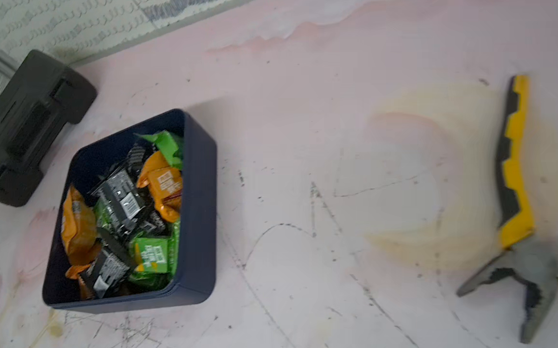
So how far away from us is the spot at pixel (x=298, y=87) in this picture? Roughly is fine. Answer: 0.37 m
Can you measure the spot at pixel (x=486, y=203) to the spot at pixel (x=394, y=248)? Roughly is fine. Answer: 0.07 m
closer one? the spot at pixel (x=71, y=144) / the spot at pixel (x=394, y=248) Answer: The spot at pixel (x=394, y=248)
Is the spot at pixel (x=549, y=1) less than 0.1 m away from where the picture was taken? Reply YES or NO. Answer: NO
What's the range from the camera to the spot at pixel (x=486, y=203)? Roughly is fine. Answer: 0.26 m
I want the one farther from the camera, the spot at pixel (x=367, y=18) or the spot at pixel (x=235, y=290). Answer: The spot at pixel (x=367, y=18)
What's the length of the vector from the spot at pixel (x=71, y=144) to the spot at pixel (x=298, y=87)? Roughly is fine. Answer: 0.39 m
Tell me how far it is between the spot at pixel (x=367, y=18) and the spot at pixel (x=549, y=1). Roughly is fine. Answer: 0.14 m
